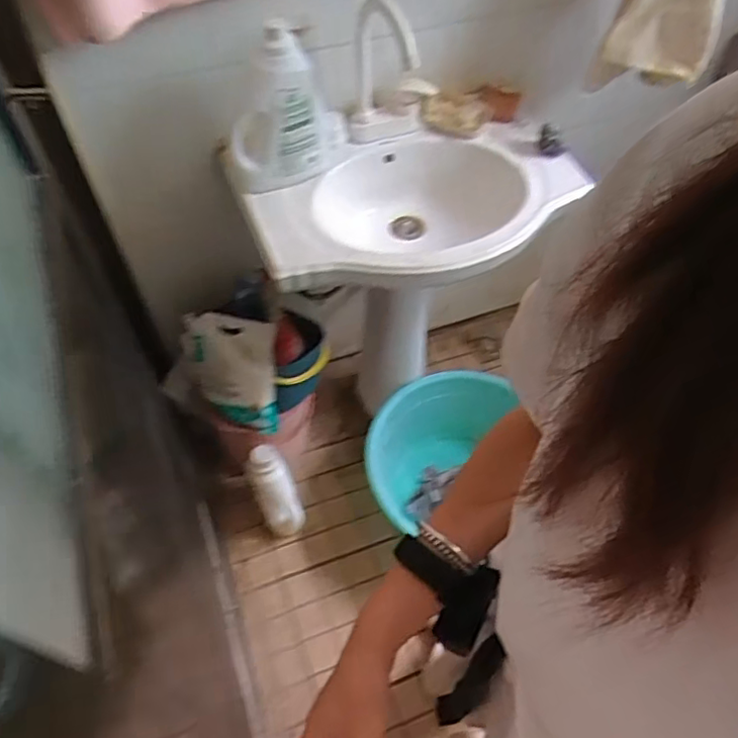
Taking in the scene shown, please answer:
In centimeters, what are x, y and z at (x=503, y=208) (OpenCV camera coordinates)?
(28.2, -33.5, 129.5)

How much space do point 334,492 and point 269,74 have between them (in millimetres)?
997

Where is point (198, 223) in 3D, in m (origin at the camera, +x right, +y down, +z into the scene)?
(-0.354, -0.301, 1.287)

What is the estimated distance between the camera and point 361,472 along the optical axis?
1615mm

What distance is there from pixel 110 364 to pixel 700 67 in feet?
4.23

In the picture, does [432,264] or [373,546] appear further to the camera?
[373,546]

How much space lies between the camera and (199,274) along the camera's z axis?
4.494 ft

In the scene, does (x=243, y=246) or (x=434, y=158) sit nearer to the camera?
(x=434, y=158)

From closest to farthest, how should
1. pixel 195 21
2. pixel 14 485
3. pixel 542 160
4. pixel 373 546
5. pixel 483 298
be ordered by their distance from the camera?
pixel 14 485
pixel 195 21
pixel 542 160
pixel 373 546
pixel 483 298

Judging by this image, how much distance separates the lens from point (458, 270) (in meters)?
1.01

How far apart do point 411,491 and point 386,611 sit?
1.13m

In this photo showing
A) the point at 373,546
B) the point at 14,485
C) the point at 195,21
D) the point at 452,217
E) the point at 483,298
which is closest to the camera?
the point at 14,485

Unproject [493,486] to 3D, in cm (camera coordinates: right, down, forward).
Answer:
(9.4, 8.9, 46.7)

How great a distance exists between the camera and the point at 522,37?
1223 mm

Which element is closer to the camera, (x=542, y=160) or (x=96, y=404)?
(x=542, y=160)

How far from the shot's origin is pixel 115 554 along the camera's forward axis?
1.26m

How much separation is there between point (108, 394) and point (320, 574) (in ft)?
2.05

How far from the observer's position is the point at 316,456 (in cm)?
164.1

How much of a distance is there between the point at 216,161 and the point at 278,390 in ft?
1.54

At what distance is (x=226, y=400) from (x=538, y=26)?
0.98m

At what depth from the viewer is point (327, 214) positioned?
1.15 meters

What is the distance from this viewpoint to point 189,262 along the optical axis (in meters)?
1.34

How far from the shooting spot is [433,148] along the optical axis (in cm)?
121.5
